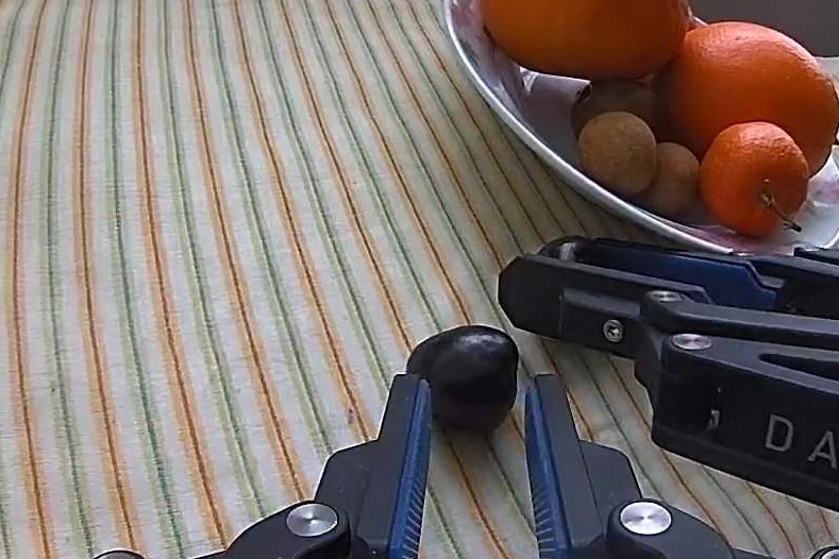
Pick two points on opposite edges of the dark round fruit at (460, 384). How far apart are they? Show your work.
Real size ≈ 2.3 cm
Opposite edges: (455, 427), (468, 325)
Apparent size = √((468 − 455)² + (427 − 325)²) = 103 px
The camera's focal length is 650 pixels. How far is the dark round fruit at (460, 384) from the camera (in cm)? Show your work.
Depth = focal length × real size ÷ apparent size = 650 × 2.3 ÷ 103 = 14.5 cm
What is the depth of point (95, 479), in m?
0.105
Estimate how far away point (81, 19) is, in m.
0.187
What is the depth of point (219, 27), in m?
0.213
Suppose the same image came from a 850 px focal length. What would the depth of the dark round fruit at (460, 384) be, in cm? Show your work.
Depth = focal length × real size ÷ apparent size = 850 × 2.3 ÷ 103 = 19.0 cm
